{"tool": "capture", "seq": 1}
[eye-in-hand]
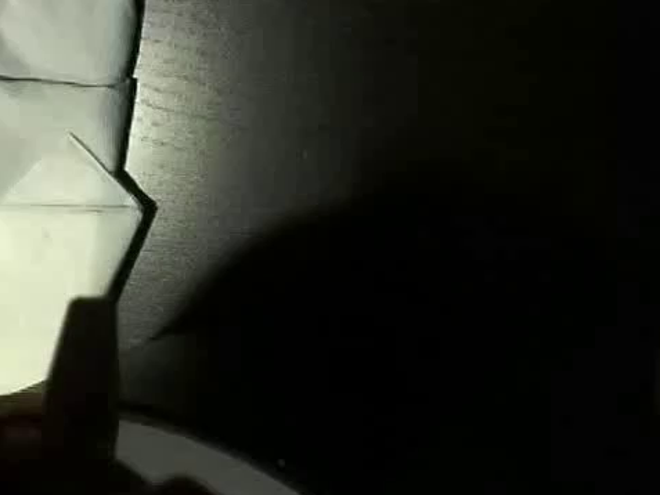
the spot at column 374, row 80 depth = 55.4 centimeters
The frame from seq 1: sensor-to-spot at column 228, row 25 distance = 55.4 centimeters
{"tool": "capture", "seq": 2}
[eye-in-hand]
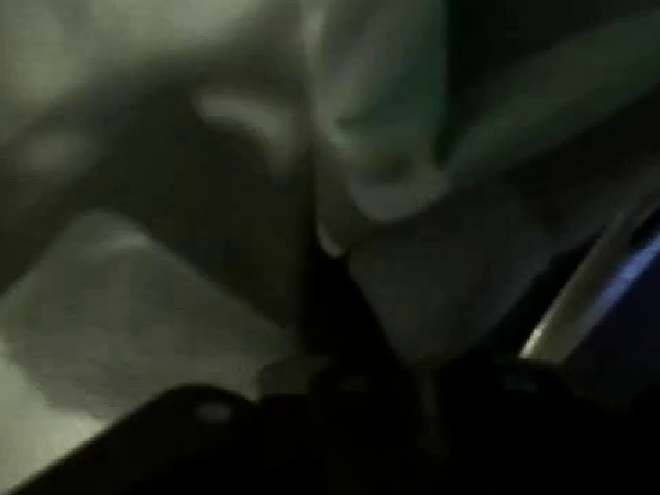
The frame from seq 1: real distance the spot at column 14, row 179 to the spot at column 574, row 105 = 31.1 centimeters
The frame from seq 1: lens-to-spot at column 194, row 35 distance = 55.7 centimeters
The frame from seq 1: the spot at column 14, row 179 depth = 56.9 centimeters
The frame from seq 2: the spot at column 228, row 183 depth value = 16.5 centimeters
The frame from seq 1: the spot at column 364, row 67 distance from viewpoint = 55.3 centimeters
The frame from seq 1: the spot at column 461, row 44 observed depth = 54.7 centimeters
